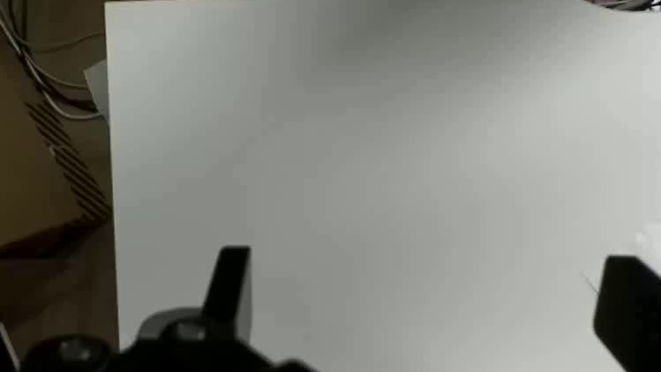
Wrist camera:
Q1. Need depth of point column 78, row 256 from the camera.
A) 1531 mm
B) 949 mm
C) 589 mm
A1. A

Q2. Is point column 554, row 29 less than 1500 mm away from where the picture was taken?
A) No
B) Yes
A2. B

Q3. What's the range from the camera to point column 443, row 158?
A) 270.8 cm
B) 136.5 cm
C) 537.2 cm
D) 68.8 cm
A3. D

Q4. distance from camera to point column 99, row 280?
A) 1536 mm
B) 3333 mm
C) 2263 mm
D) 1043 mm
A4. A

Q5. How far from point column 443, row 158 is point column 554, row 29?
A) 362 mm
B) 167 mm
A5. B

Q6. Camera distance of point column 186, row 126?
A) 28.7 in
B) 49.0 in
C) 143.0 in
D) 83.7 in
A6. A

